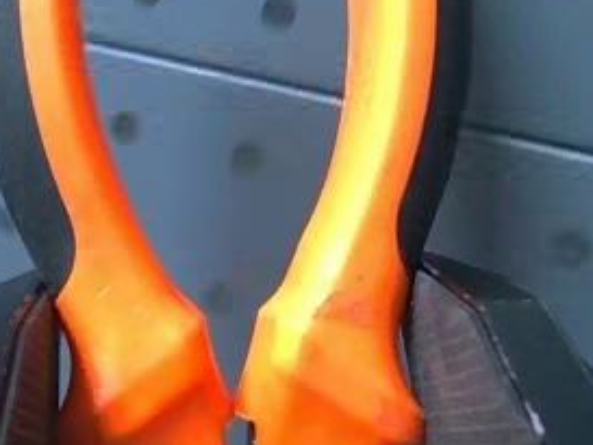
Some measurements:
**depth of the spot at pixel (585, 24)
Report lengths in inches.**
4.7

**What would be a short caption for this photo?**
Tool handles against a pegboard

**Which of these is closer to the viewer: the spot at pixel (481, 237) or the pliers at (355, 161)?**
pliers at (355, 161)

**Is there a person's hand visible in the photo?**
No, none is visible.

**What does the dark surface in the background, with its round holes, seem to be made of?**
It looks like painted metal panels.

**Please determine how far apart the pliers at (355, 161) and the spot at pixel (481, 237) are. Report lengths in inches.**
1.8

